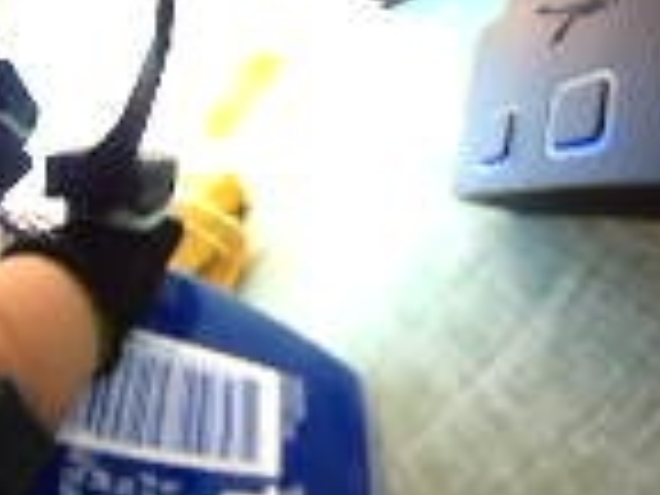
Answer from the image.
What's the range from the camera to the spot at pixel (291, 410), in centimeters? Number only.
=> 6.9
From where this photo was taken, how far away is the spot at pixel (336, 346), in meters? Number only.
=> 0.109
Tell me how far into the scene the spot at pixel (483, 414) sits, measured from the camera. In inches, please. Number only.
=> 2.4
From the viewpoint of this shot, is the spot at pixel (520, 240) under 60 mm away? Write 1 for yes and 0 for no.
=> 0
